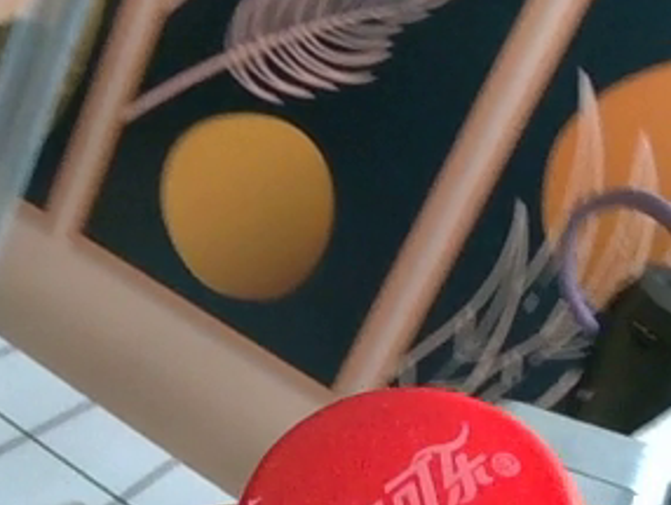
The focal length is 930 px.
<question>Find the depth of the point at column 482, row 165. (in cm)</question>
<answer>80</answer>
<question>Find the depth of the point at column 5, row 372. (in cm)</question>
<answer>87</answer>
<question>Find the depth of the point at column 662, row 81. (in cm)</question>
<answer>73</answer>
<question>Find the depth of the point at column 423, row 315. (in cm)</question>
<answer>84</answer>
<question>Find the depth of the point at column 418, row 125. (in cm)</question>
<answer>81</answer>
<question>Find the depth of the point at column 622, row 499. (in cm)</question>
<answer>19</answer>
